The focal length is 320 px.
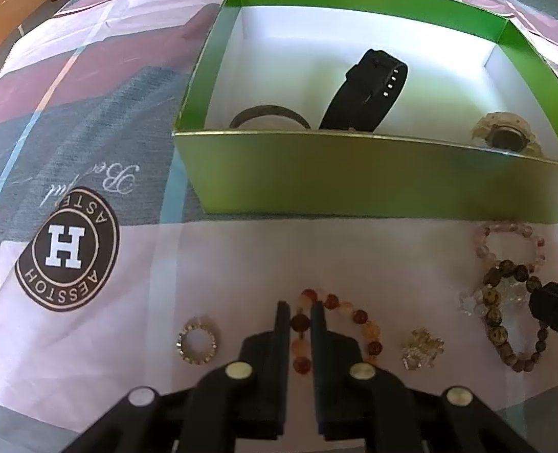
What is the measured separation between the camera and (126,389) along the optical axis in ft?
0.46

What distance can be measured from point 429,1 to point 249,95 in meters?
0.19

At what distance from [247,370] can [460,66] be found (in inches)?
13.58

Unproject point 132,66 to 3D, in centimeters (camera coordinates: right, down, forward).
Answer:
(-14.9, -16.0, 26.3)

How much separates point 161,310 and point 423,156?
0.15 metres

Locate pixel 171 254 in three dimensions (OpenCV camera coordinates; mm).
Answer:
(-63, 16, 175)

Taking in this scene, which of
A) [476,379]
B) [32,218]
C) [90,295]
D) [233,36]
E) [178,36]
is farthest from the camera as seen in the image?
[178,36]

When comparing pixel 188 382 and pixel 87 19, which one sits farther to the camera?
pixel 87 19

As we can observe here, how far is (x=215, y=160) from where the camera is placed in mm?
139

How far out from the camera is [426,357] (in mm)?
147

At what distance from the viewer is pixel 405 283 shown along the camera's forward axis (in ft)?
0.55

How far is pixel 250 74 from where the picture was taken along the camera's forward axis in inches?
9.59

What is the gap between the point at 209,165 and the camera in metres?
0.14

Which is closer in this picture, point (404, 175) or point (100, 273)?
point (404, 175)

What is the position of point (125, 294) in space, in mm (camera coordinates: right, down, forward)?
(-90, 39, 164)

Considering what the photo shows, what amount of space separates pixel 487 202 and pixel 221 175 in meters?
0.15

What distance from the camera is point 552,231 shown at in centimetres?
17.9

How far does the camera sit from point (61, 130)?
0.742ft

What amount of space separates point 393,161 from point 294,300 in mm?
86

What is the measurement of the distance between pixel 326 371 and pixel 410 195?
115 mm

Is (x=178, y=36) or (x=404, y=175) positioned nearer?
(x=404, y=175)

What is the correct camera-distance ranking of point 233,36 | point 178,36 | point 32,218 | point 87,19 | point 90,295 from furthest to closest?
point 87,19 → point 178,36 → point 233,36 → point 32,218 → point 90,295

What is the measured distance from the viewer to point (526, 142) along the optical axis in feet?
0.58
